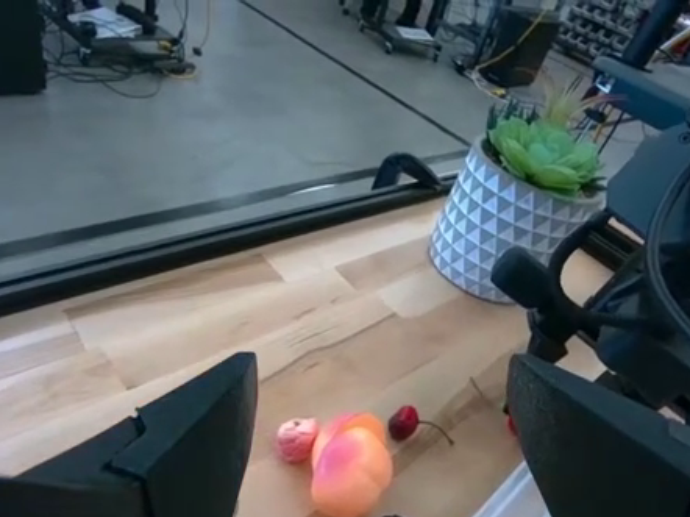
- Find the true width of the pink-orange round fruit.
- 1.7 inches
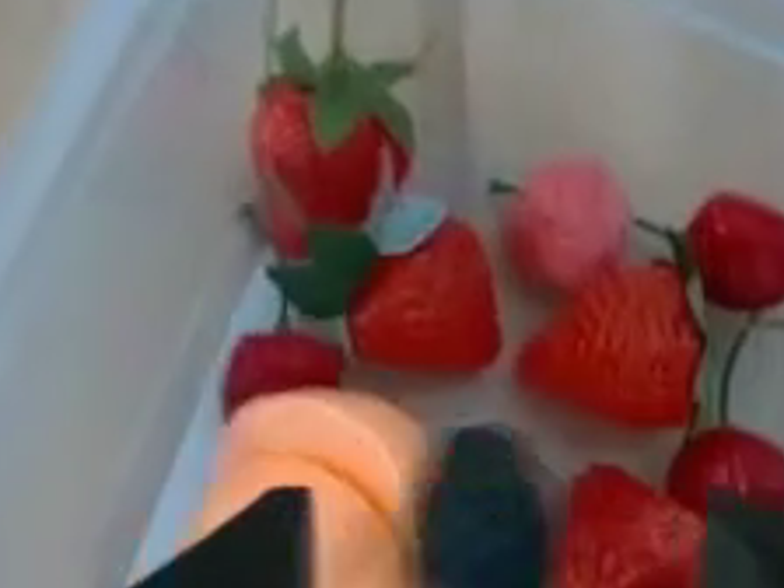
- Find the true width of one of the tiny red toy strawberries.
- 1.4 inches
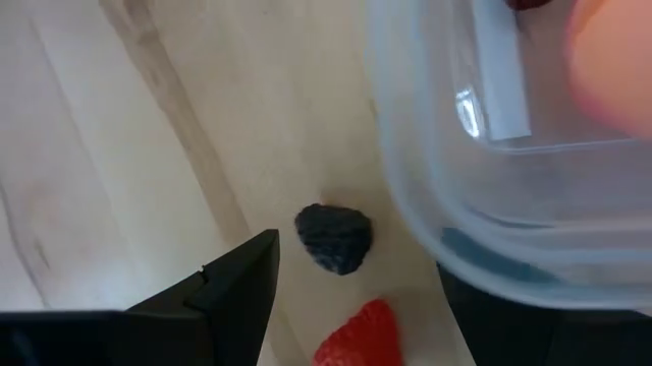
- Find the true width of the dark berry.
- 1.1 inches
